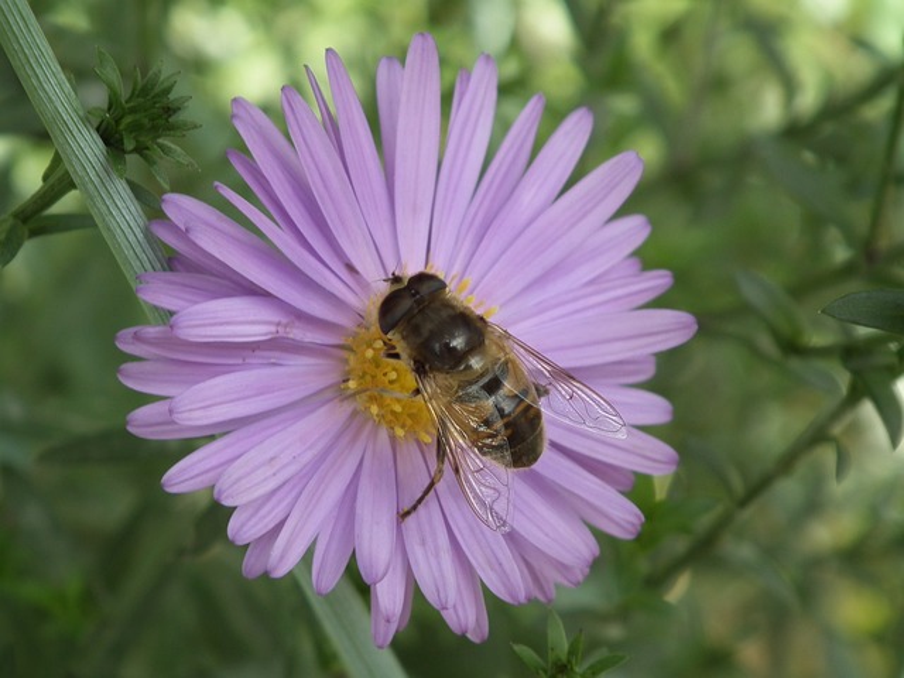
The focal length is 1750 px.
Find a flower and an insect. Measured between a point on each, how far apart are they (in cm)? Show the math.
Flower: pixel (329, 339), depth ≈ 10.3 cm
Insect: pixel (482, 393), depth ≈ 10.4 cm
Offset across the image ≈ 1.0 cm
Depth offset = 10.4 - 10.3 = 0.1 cm
Distance = √(offset across the image² + depth offset²) = √(1.0² + 0.1²) = 1.0 cm
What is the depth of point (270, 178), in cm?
9.4
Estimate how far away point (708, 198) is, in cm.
14.8
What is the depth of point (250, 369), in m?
0.10
